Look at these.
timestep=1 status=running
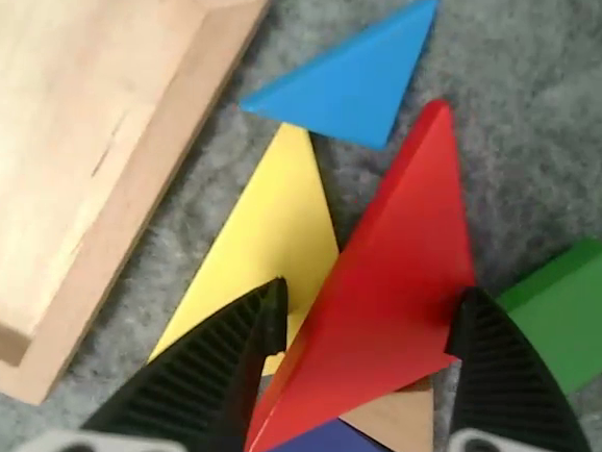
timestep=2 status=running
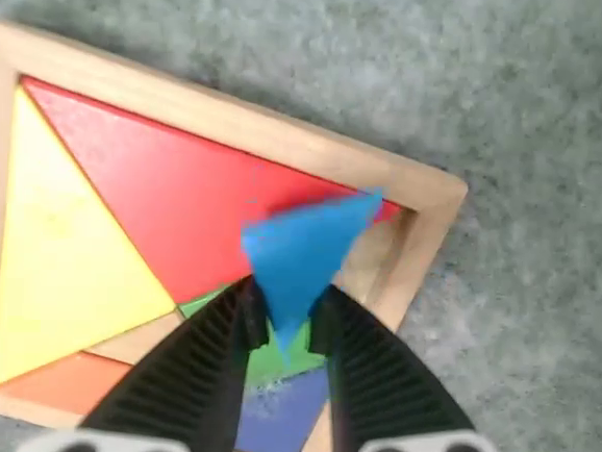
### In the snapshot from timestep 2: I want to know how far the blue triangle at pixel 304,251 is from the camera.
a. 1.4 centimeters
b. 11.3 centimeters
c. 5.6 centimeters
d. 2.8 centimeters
b

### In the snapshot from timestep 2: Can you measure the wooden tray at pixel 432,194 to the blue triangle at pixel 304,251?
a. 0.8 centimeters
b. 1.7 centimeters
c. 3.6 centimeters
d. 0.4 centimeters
c

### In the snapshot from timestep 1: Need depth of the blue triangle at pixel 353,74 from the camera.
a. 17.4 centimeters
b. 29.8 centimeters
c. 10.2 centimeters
c

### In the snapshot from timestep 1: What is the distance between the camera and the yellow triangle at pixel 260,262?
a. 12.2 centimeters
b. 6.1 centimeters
a

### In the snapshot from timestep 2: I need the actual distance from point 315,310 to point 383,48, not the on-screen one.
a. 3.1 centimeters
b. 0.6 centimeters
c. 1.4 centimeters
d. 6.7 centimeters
d

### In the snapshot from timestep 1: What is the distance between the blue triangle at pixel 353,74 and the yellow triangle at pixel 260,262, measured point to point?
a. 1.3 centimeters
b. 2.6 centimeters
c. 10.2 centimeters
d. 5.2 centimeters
d

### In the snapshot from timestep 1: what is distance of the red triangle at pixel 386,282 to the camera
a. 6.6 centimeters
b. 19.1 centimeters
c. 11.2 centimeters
c

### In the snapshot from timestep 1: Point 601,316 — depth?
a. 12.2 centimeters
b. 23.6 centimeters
a

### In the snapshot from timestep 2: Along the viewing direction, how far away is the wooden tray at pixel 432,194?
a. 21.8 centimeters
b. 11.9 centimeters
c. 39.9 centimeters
b

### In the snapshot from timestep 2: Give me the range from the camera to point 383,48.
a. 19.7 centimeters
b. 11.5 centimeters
b

